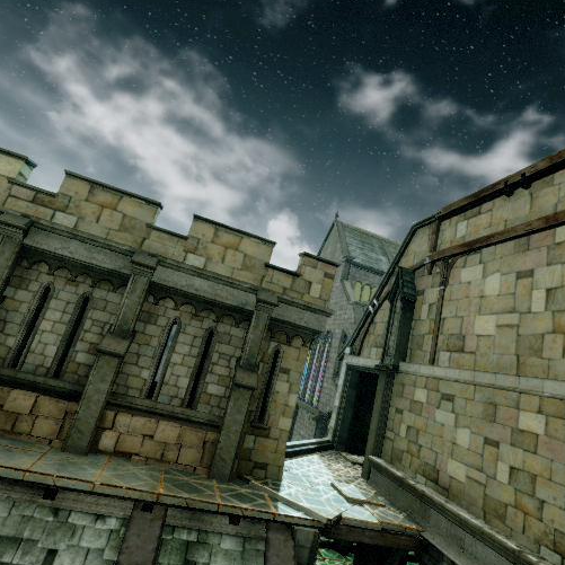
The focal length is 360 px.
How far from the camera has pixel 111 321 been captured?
31.9ft

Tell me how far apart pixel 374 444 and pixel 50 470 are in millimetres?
9833

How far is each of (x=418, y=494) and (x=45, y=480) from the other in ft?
29.4

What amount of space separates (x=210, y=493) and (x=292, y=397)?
3319 mm

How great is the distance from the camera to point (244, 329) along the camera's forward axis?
35.0 ft

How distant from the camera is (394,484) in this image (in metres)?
11.4

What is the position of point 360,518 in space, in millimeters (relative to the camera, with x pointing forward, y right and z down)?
(9199, 1922, 5789)

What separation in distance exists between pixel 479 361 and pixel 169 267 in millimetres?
9087

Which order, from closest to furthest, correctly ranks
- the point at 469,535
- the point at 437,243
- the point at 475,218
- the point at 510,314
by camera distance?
the point at 469,535
the point at 510,314
the point at 475,218
the point at 437,243

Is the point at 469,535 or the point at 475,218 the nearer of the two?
the point at 469,535

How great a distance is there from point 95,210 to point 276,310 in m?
5.77

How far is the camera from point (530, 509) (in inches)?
300

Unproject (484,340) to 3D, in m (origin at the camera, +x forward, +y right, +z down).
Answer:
(10.31, 5.75, 1.62)

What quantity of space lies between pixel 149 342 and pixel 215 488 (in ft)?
13.1

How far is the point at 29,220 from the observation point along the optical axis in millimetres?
9156

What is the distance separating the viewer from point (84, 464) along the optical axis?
827 cm

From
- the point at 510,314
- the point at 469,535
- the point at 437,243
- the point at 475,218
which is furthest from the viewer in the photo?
the point at 437,243

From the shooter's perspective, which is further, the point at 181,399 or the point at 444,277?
the point at 444,277

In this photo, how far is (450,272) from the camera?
41.0ft

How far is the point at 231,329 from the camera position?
1056cm

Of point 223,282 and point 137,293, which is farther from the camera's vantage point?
point 223,282

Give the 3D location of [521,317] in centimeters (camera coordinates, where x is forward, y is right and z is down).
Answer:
(935, 620, 89)

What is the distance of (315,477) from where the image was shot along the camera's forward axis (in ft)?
38.0
